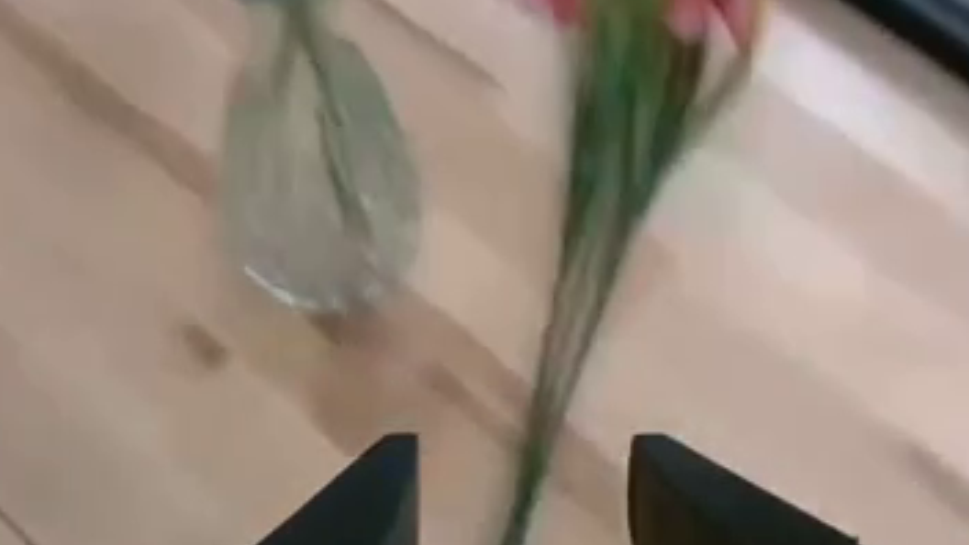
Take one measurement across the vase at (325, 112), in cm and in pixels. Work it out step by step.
Real size: about 6.5 cm
Endpoints: (223, 127), (389, 104)
Size in the image = sqrt((389 - 223)^2 + (127 - 104)^2) = 168 px
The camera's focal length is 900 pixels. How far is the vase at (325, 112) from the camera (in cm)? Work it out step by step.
Distance = focal length * real size / size in the image = 900 * 6.5 / 168 = 34.8 cm
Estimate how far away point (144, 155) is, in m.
0.339
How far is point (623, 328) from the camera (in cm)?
33.1
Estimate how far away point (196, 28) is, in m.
0.358
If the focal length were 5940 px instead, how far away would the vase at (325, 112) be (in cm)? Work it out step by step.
Distance = focal length * real size / size in the image = 5940 * 6.5 / 168 = 229.8 cm
